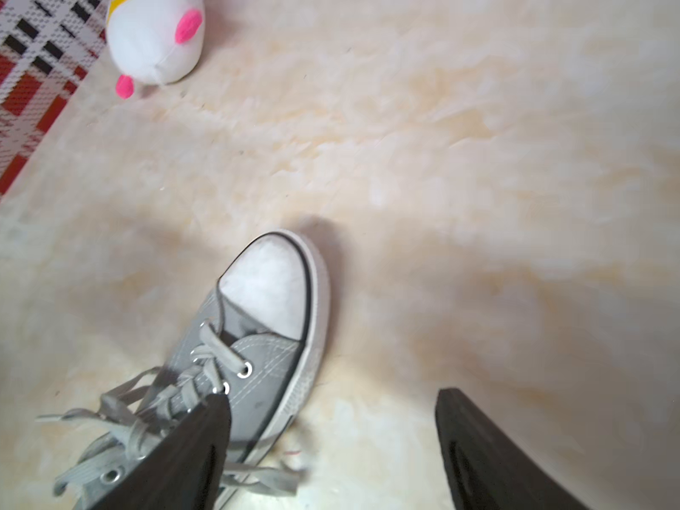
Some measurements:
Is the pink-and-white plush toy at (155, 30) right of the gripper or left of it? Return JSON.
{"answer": "left"}
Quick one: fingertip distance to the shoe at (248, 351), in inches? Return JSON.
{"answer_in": 3.3}
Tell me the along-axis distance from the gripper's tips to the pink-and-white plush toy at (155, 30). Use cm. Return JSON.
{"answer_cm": 30.3}
